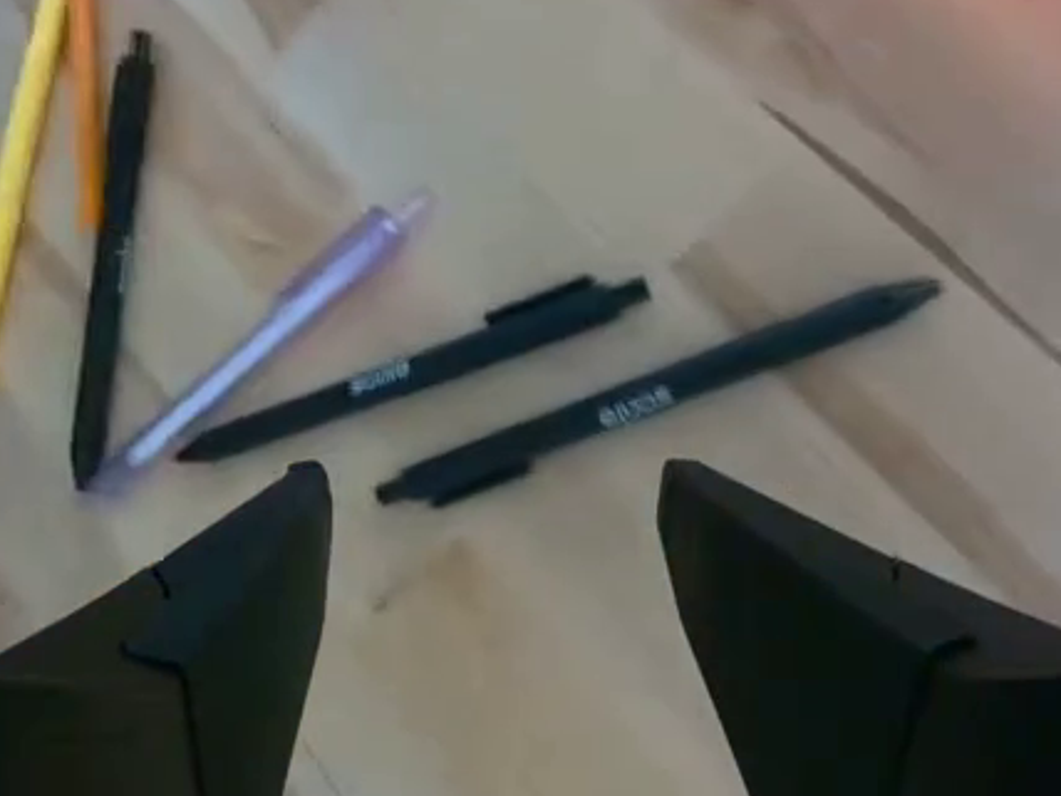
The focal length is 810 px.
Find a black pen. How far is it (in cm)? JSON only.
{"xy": [494, 459], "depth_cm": 21.4}
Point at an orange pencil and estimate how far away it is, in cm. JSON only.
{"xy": [85, 212], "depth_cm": 26.0}
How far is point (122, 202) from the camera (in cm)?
25.3
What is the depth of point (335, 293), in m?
0.23
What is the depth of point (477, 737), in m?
0.22
